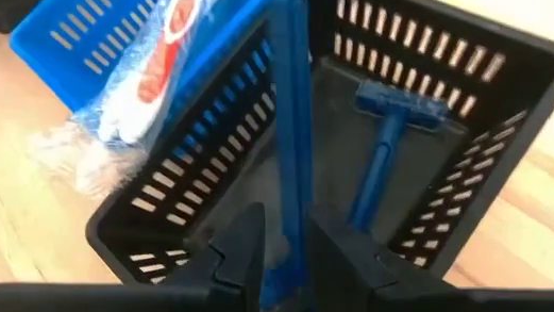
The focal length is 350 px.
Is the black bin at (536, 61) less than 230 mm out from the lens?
Yes
